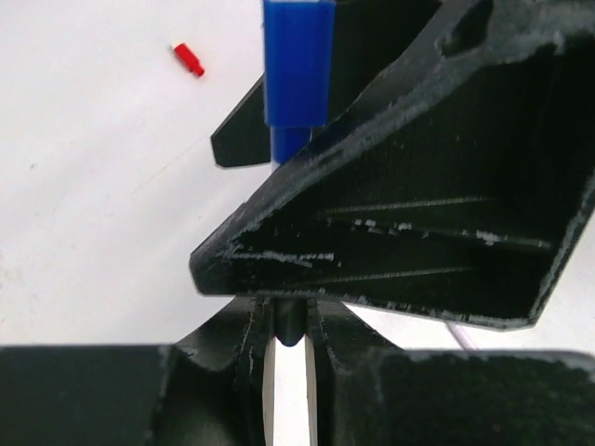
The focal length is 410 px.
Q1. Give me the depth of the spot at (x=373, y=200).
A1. It's about 8.3 cm away.

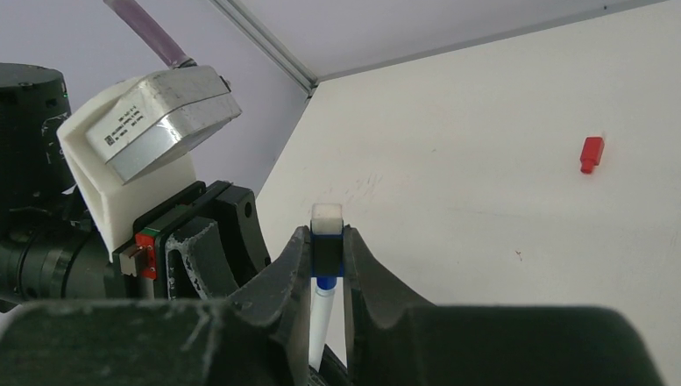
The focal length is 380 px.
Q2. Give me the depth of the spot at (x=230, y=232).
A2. It's about 17.5 cm away.

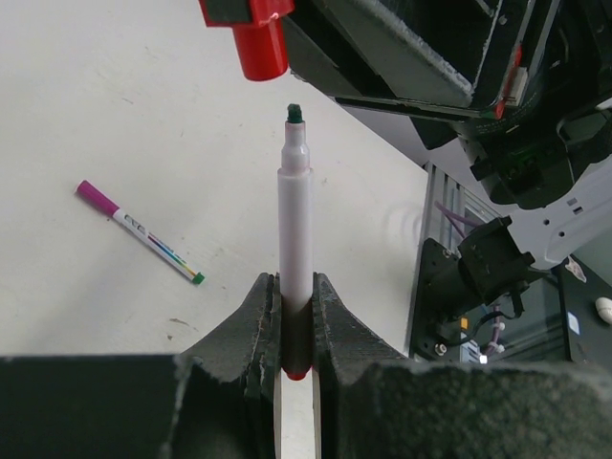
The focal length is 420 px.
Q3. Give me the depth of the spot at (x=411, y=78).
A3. It's about 9.6 cm away.

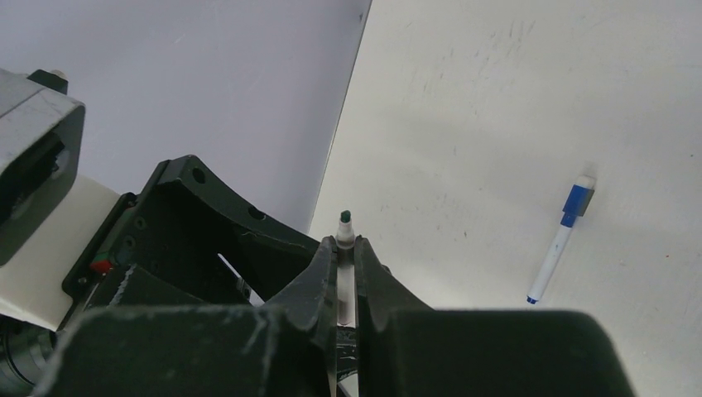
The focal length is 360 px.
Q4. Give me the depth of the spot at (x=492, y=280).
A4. It's about 33.4 cm away.

